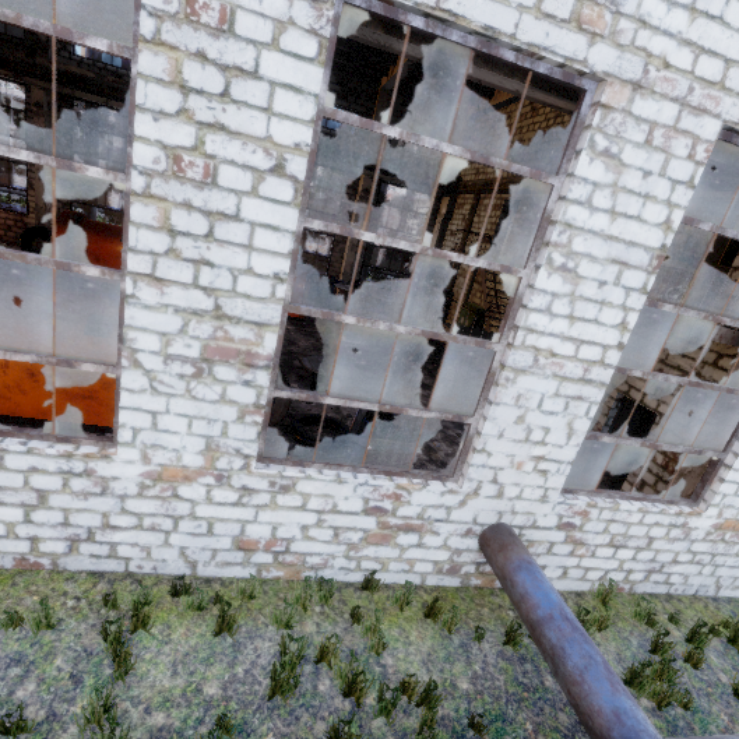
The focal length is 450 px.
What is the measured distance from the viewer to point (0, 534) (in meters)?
5.27

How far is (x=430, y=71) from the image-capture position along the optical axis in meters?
18.2

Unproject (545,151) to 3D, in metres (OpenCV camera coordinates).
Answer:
(5.91, -7.32, 15.31)

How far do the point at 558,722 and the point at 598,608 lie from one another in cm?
256

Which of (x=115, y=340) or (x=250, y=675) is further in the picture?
(x=115, y=340)

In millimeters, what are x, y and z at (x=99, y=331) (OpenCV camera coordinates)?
(-4623, -641, 7589)

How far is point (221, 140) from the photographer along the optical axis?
4307mm

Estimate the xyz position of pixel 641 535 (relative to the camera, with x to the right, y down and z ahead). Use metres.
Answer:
(4.51, 2.76, 7.43)

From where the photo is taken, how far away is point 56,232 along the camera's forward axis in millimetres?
16094

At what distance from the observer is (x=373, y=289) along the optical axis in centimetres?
2384

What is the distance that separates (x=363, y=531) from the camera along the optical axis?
20.7ft

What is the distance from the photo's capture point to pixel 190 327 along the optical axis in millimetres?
4859

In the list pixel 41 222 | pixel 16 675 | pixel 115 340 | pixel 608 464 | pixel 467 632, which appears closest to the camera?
pixel 16 675

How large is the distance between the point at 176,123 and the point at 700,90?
218 inches

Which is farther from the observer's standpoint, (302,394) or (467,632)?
(467,632)

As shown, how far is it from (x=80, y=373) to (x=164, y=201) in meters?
4.65

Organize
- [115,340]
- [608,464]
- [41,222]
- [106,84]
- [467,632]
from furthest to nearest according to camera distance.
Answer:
[41,222] > [106,84] > [608,464] > [115,340] > [467,632]

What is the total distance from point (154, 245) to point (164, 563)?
4115mm

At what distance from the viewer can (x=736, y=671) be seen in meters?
6.78

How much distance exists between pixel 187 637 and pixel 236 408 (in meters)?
2.77

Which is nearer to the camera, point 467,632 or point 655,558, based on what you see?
point 467,632

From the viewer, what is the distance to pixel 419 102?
2114cm

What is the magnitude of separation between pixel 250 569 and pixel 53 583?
93.6 inches
